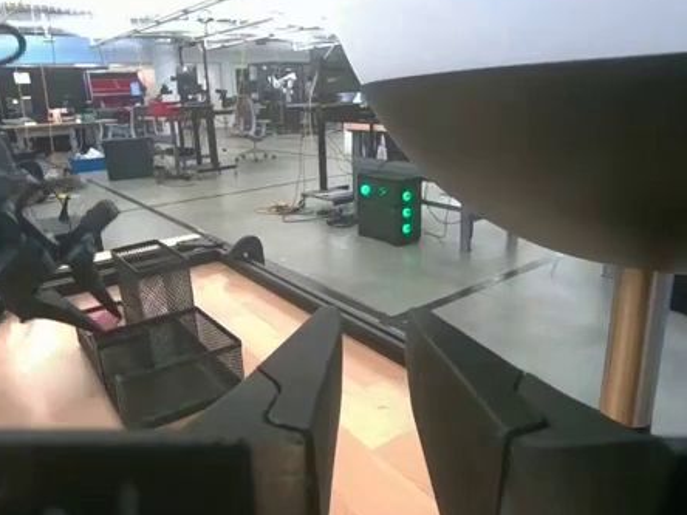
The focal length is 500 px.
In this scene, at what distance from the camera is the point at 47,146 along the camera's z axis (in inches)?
174.38

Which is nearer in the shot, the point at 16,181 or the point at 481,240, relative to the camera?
the point at 16,181

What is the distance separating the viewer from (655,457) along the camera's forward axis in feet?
0.12

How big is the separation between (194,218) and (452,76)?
13.401 feet

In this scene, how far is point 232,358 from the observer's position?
0.45 m

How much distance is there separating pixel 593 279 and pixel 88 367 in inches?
116.36

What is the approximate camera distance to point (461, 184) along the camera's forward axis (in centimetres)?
12.1

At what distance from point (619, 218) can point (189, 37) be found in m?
5.35

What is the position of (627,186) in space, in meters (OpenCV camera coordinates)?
(0.051, -0.013, 0.092)

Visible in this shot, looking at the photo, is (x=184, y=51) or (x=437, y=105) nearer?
(x=437, y=105)

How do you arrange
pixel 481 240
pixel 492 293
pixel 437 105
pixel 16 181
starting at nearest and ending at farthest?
pixel 437 105
pixel 16 181
pixel 492 293
pixel 481 240

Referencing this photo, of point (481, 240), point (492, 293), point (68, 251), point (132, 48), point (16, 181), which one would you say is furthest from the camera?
point (132, 48)

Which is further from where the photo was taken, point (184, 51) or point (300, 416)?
point (184, 51)

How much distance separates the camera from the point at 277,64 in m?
4.79

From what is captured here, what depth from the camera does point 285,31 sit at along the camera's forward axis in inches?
192.06

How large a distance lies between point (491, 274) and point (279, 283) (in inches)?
99.82

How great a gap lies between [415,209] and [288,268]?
3.251 feet

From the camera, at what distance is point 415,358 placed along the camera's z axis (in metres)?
0.10

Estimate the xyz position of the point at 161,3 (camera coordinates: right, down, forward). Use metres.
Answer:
(-1.705, -2.377, 4.604)

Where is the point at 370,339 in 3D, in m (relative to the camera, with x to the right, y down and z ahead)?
(0.027, 0.083, 0.513)

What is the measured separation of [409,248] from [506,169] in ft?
11.32

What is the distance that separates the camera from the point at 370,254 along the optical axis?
344.1 centimetres

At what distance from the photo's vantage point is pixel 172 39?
4.74 meters
